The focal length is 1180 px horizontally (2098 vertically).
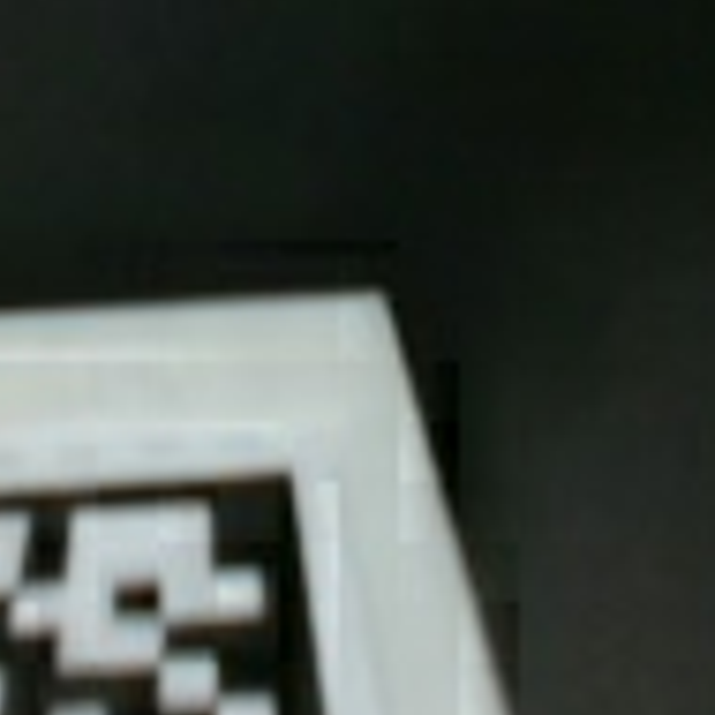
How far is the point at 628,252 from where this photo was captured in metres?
0.106

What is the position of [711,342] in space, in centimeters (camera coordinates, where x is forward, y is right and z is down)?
(10.9, 3.1, -0.1)

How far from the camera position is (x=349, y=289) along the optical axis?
0.342ft

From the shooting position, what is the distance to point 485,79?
0.334ft

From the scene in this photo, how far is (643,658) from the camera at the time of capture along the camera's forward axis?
0.114m

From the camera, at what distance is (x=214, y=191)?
0.101 metres

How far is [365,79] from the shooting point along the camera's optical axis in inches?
3.96

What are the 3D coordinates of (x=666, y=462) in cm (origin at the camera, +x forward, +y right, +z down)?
(11.0, 2.7, 0.5)

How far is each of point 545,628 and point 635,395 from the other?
0.57 inches

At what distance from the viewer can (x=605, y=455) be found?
11.0cm

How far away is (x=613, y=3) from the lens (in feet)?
0.335

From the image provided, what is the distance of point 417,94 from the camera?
0.101m

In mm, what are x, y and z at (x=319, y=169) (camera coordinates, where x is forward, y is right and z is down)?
(101, -3, -9)

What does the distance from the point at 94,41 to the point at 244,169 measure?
14 millimetres

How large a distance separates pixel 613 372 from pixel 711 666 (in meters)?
0.019

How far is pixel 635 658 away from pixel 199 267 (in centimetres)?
4.5
